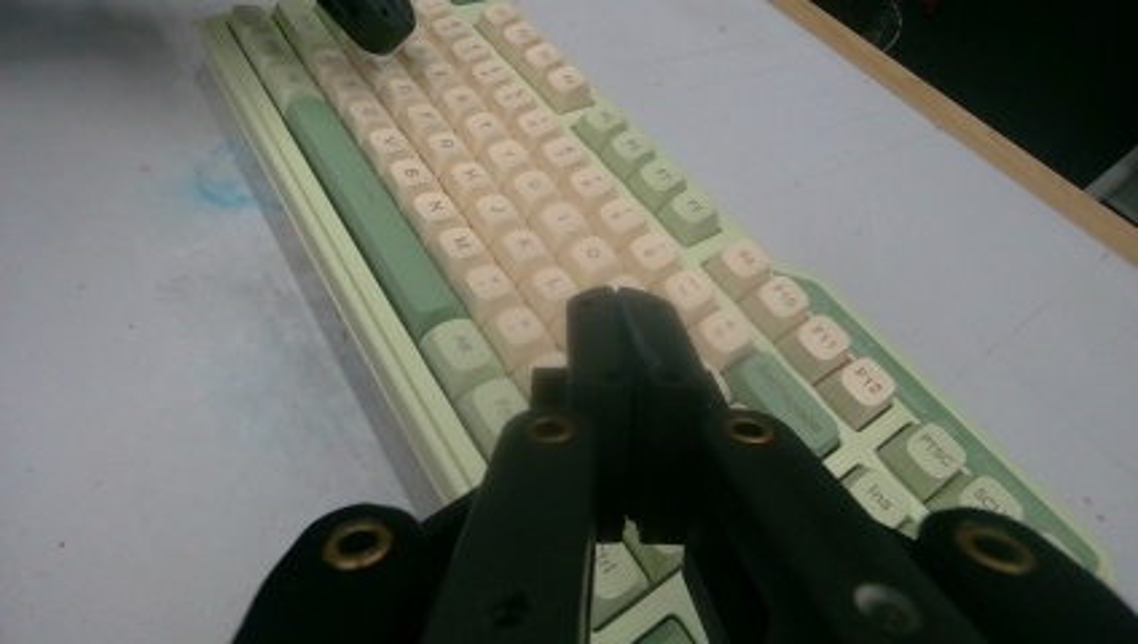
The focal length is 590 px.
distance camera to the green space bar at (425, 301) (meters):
0.179
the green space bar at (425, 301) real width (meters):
0.016
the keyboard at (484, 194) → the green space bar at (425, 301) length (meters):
0.055
